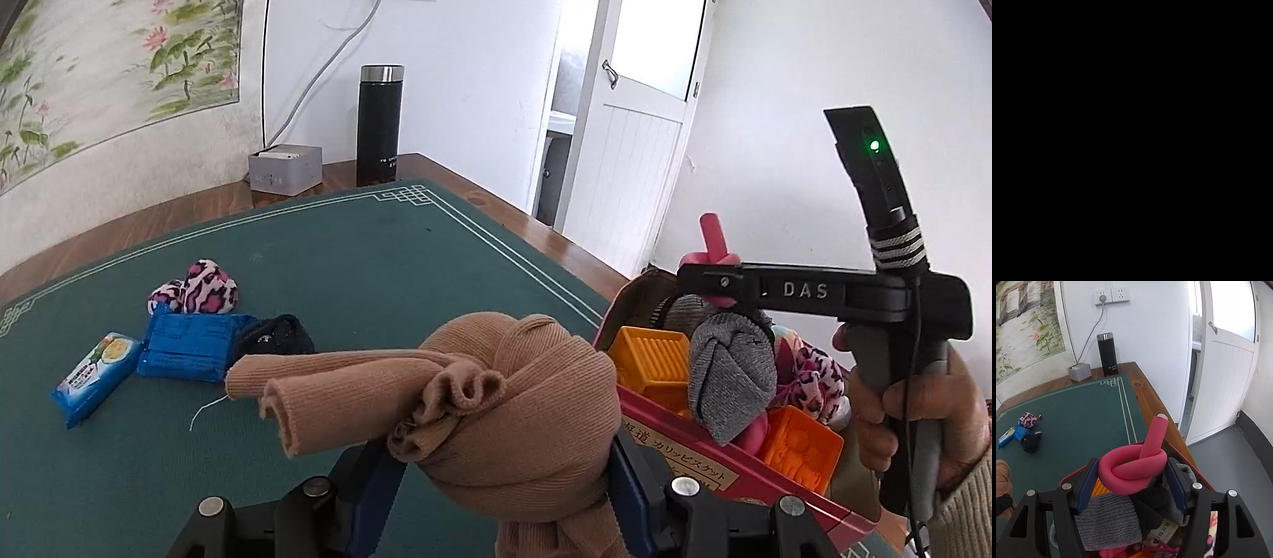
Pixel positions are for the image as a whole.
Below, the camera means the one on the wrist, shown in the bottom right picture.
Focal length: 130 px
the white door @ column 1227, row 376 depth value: 76.0 cm.
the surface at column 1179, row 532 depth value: 10.7 cm.
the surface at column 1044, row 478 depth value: 20.5 cm.
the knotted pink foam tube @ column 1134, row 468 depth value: 9.8 cm.
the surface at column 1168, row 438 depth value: 27.5 cm.
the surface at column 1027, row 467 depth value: 22.2 cm.
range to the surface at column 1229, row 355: 64.1 cm.
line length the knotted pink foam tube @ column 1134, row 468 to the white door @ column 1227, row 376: 103.2 cm.
